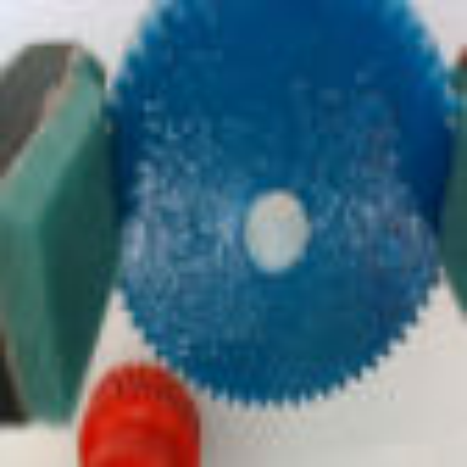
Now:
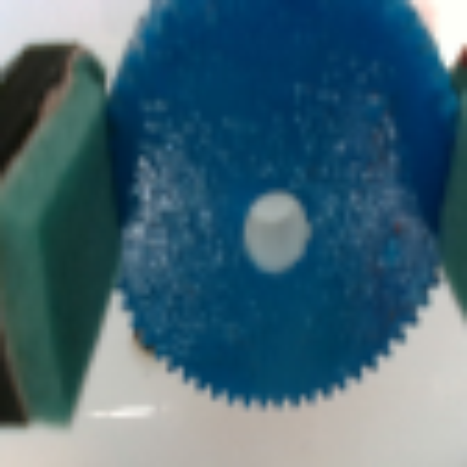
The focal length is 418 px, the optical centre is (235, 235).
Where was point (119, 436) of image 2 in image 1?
out of view
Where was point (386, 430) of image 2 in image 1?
out of view
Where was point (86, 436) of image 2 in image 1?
out of view
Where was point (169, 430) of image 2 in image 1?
out of view
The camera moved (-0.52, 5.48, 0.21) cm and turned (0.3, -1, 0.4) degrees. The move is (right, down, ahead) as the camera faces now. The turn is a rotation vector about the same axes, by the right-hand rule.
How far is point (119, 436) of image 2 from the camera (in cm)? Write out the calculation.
In image 1: out of view, so can't triangulate
Estimated depth: about 27.3 cm
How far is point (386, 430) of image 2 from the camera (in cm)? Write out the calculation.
In image 1: out of view, so can't triangulate
Estimated depth: about 28.8 cm
